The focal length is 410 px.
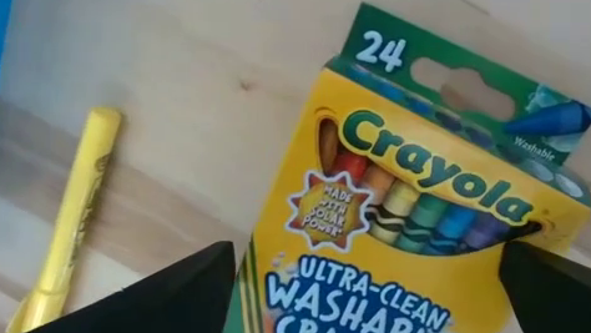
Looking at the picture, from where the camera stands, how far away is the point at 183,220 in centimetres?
15.0

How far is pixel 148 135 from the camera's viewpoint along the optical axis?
0.143 metres

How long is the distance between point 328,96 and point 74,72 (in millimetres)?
96

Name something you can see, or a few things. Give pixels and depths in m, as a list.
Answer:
- yellow-green crayon box (405, 250): 0.100 m

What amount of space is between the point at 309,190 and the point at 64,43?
3.93 inches

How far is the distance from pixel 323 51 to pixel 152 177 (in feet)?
0.247

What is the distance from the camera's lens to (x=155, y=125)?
142mm

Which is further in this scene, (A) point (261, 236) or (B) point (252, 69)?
(B) point (252, 69)

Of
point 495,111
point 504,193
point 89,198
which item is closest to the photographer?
point 504,193

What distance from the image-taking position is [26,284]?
0.592ft

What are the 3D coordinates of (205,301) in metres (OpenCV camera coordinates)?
(-0.019, 0.029, 0.085)

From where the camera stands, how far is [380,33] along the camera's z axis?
0.115 meters

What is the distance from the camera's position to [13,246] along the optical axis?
17.5 centimetres

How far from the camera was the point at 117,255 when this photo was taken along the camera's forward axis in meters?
0.163

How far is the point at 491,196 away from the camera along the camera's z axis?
0.303 ft

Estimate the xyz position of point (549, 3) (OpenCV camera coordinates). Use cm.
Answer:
(6.7, -4.3, 10.2)

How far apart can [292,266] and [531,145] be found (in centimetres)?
7.7

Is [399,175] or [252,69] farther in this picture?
[252,69]
